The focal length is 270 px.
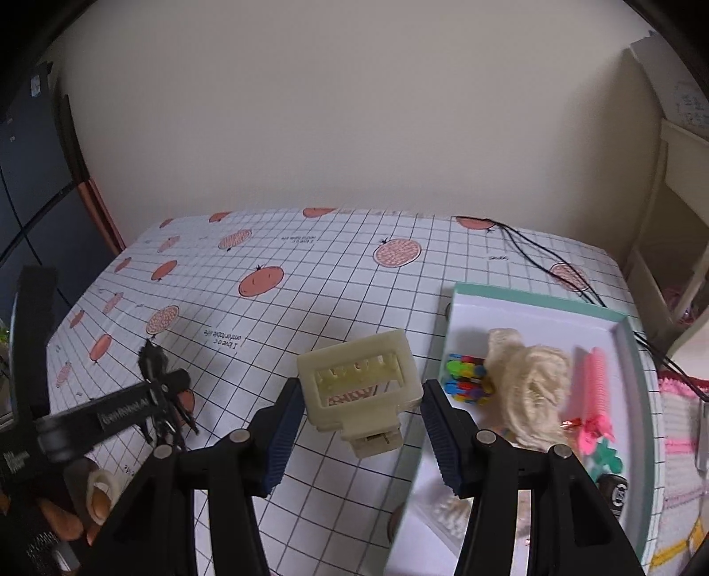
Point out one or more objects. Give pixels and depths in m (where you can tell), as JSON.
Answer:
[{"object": "colourful bead toy", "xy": [465, 379], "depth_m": 0.200}, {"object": "teal-rimmed white tray", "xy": [621, 350]}, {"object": "pink comb", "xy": [594, 381]}, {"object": "cream scrunchie", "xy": [532, 386], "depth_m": 0.139}, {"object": "black cord", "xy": [532, 253]}]

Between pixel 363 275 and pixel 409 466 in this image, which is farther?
pixel 363 275

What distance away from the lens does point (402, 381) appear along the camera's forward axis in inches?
4.14

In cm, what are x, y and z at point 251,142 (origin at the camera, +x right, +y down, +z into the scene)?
(-24.0, -37.8, 48.5)

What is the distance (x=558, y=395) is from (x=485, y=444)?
0.410 ft

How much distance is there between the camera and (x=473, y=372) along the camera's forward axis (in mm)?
198

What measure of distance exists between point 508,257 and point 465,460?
1.153ft

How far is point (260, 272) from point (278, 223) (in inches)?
6.11

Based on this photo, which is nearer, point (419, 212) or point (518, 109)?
point (518, 109)

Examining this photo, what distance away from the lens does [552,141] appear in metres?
0.294

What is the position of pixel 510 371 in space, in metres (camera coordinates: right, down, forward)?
(0.099, 0.039, 0.157)

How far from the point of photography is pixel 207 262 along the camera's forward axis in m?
0.449

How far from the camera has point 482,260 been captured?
0.346 m

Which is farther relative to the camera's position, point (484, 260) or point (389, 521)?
point (484, 260)

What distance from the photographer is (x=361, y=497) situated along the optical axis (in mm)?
178

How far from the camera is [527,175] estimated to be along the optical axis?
1.175ft

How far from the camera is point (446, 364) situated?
21.6cm

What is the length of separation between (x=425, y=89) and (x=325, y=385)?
0.457 m
